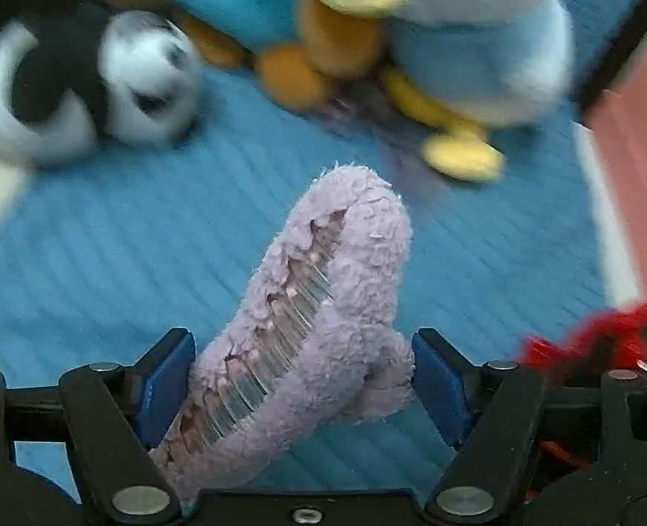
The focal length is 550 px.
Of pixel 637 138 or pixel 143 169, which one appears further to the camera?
pixel 637 138

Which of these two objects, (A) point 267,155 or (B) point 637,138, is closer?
(A) point 267,155

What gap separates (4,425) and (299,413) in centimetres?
7.0

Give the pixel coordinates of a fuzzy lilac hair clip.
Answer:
[309,317]

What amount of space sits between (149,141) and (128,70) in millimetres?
42

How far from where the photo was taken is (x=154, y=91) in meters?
0.224

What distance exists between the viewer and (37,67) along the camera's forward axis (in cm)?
19.5

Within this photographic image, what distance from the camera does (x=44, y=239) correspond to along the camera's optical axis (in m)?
0.211

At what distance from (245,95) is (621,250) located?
0.266 meters

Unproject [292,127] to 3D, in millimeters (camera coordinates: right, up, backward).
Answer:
(-16, 72, -287)

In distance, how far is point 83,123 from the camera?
0.717 ft

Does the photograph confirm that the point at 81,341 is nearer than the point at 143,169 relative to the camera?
Yes

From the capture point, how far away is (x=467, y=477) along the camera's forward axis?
0.224ft

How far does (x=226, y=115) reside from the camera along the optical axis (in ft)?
0.913

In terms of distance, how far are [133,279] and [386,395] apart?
0.121 metres

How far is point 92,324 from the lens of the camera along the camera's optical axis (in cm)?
19.6

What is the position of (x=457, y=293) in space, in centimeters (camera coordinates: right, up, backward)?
(6.0, -1.4, -24.5)

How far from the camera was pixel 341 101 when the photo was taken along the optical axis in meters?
0.300
